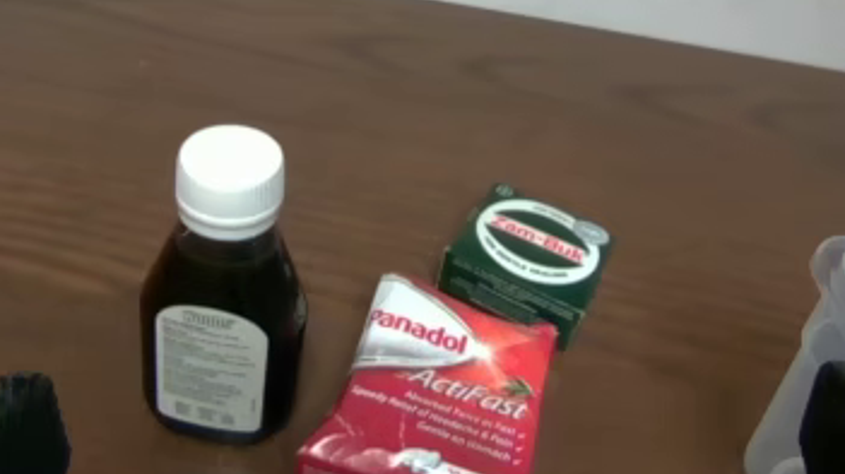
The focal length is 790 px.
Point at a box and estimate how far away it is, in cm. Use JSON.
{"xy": [523, 261], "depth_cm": 33.2}
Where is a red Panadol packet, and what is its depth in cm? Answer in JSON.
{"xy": [417, 455], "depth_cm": 23.6}
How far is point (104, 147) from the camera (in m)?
0.394
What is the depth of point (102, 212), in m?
0.353
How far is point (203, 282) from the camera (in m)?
0.229
